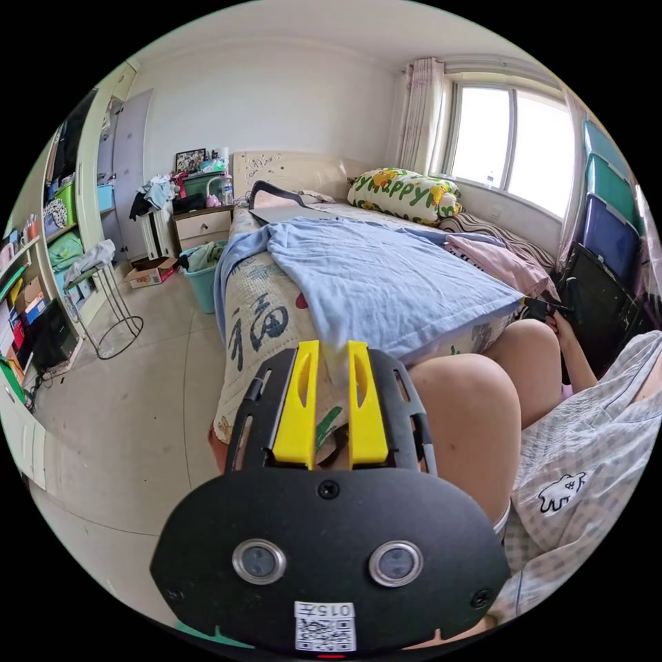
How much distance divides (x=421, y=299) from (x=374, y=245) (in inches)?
11.79

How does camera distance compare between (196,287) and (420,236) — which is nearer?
(420,236)

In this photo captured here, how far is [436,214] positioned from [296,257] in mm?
1805

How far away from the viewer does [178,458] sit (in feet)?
1.622

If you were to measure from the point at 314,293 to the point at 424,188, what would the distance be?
1.938 m

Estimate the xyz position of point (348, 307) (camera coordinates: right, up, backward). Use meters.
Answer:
(0.019, 0.038, -0.244)

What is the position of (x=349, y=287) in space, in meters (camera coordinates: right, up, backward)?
(0.025, 0.076, -0.286)

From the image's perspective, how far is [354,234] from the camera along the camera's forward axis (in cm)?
60.3

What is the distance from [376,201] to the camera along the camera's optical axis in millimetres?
1764

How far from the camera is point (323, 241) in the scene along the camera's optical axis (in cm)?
49.1

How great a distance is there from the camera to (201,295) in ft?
3.232

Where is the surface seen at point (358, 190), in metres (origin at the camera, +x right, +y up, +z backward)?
(0.291, 1.663, -1.822)

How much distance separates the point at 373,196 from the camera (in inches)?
68.82

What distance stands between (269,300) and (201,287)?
3.230ft

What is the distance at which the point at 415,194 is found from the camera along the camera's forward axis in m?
1.435

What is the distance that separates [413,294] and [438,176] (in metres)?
2.648

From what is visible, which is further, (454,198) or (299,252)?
(454,198)

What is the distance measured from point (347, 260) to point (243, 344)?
10.55 inches

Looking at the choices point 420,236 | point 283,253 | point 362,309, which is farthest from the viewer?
point 420,236

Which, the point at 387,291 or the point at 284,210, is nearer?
the point at 387,291

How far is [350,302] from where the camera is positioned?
0.252m

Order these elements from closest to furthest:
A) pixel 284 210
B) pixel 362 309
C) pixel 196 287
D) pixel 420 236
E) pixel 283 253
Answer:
1. pixel 362 309
2. pixel 283 253
3. pixel 420 236
4. pixel 196 287
5. pixel 284 210

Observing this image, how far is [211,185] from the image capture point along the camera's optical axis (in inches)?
54.61
